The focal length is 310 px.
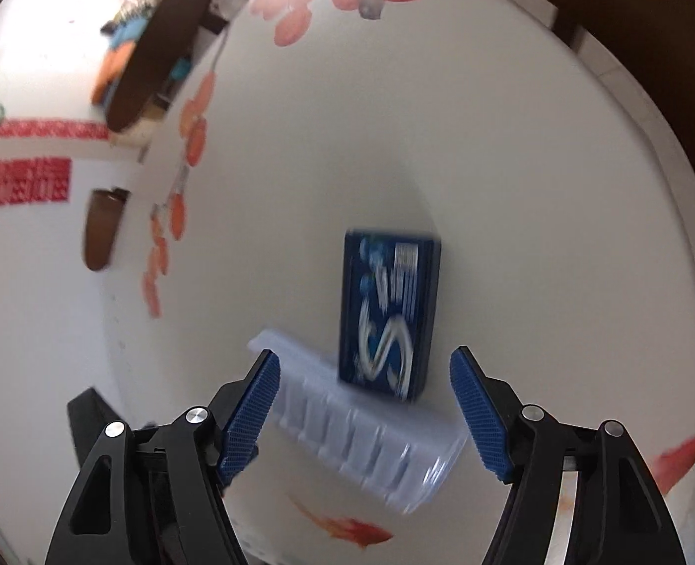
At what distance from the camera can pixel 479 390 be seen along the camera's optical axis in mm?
88

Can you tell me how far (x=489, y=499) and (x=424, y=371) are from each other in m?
0.118

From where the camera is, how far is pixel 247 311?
0.289 metres

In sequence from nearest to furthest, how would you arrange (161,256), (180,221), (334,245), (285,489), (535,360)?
(535,360), (334,245), (285,489), (180,221), (161,256)

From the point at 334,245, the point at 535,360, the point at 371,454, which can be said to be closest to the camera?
the point at 535,360

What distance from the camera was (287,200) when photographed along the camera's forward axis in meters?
0.247

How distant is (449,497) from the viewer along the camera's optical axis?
18.0cm

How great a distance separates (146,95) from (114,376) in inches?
37.73

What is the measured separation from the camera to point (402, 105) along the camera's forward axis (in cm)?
17.9

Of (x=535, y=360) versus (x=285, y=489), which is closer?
(x=535, y=360)

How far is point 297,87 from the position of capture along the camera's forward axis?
0.232 m

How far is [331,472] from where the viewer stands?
0.810 ft

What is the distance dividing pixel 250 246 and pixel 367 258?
0.154m

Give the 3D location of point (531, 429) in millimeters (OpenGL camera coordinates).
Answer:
(49, -40, -65)

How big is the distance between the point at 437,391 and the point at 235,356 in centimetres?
22.2

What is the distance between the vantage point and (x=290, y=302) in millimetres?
252

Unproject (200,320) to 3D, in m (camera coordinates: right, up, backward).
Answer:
(-0.187, -0.048, -0.356)

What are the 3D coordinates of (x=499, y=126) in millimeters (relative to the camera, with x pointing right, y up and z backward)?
(87, 90, -145)

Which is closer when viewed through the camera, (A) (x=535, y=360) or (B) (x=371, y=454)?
(A) (x=535, y=360)

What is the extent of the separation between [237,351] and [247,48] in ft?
1.168

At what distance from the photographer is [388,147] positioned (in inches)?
7.41

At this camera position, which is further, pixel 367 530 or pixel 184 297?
pixel 184 297

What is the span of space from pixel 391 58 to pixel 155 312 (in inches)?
20.77
